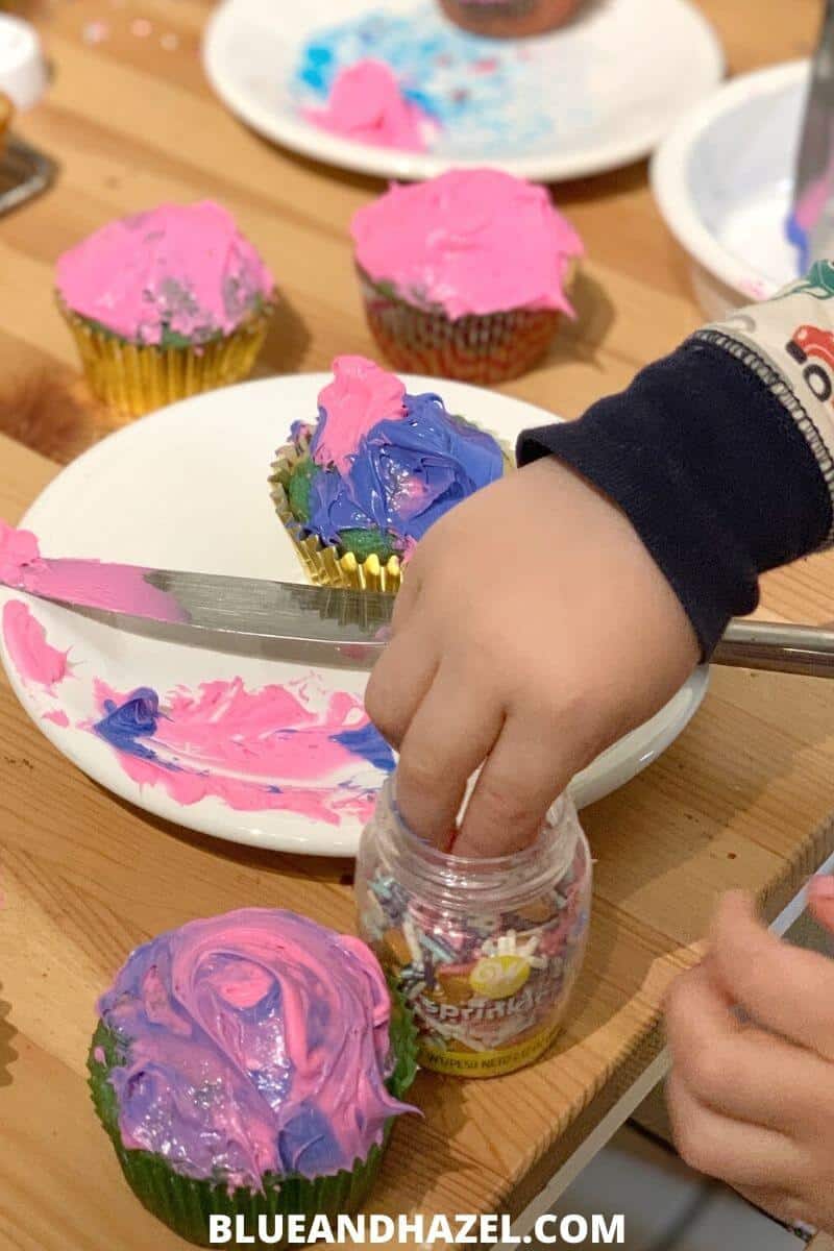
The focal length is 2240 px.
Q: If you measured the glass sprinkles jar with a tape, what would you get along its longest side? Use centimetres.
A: 7.2
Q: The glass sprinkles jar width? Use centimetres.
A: 5.0
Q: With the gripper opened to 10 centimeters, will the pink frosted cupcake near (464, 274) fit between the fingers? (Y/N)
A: Y
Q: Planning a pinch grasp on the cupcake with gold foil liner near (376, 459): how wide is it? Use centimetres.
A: 5.8
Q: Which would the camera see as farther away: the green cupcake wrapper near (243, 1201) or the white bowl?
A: white bowl
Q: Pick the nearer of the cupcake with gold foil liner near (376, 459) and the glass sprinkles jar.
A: glass sprinkles jar
